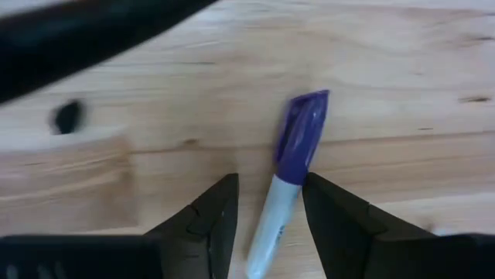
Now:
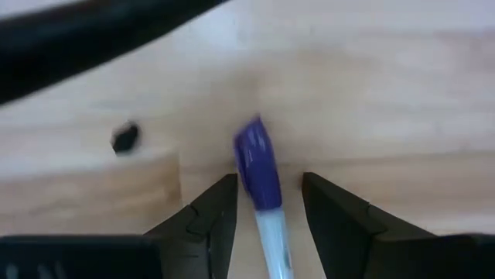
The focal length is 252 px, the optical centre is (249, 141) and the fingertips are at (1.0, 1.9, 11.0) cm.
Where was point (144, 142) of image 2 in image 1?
[87, 122]
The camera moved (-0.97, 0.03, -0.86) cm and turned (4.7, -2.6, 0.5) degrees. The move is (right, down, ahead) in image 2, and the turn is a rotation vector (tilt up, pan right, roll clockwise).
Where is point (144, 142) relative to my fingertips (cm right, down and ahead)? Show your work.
Match in image 1: (87, 122)
Lens distortion: small
With the camera's turn undone = (87, 122) rotated by (-4.7, 2.6, -0.5) degrees = (103, 144)
Disparity in x = 103 − 144 = -41 px
Pixels from centre = 103 − 249 = -146 px
Depth = (focal length × move right − pixels from centre × move ahead) / disparity = (252 × (-0.97) − (-146) × (-0.86)) / (-41) = (-244.44 − 125.56) / (-41) = -370 / (-41) = 9.0 cm
Right of the camera = (x − centre x) × depth / focal length = (144 − 249) × 9.0 / 252 = -3.8 cm
Down from the camera = (y − centre y) × depth / focal length = (142 − 141) × 9.0 / 252 = 0.0 cm
Offset = (right, down, depth) − fingertips = (-3.8, 0.0, 9.0) − (1.0, 1.9, 11.0) = (-4.8, -1.9, -2.0) cm
Between the fingers? no
